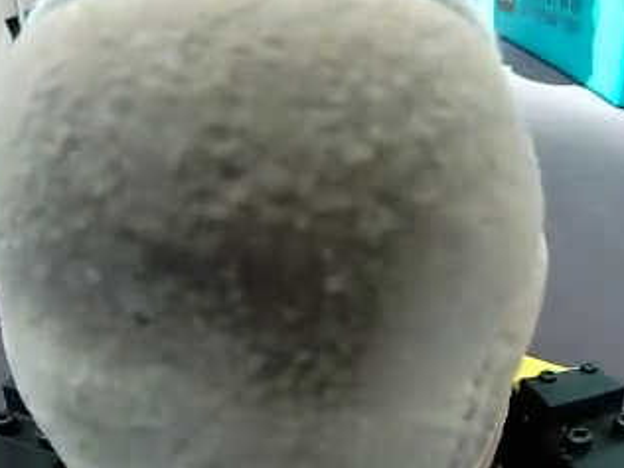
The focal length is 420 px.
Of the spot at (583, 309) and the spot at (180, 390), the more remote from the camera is the spot at (583, 309).
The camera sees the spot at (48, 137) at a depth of 0.037 m.
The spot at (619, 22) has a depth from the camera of 0.252 m.
